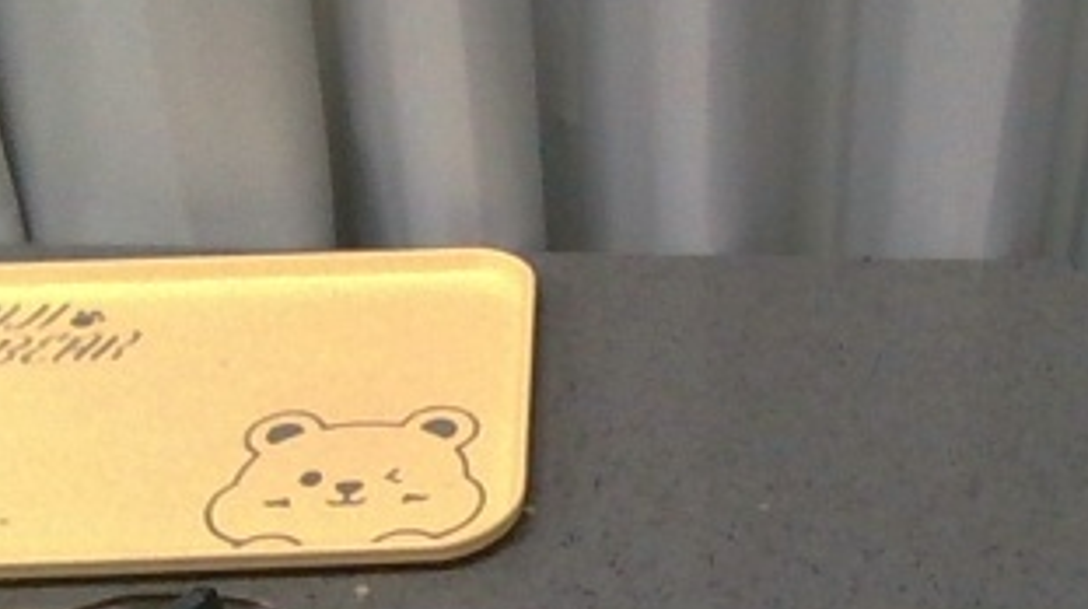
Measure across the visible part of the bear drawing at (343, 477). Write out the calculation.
Real size ≈ 9.5 cm
Opposite edges: (231, 480), (469, 474)
Size in the image = √((469 − 231)² + (480 − 474)²) = 238 px
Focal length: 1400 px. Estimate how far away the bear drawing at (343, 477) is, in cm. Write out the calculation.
Depth = focal length × real size / size in the image = 1400 × 9.5 / 238 = 55.9 cm
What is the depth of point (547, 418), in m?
0.60
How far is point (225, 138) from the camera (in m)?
0.70
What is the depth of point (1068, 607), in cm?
49.2
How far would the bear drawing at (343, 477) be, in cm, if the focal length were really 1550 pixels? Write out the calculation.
Depth = focal length × real size / size in the image = 1550 × 9.5 / 238 = 61.9 cm
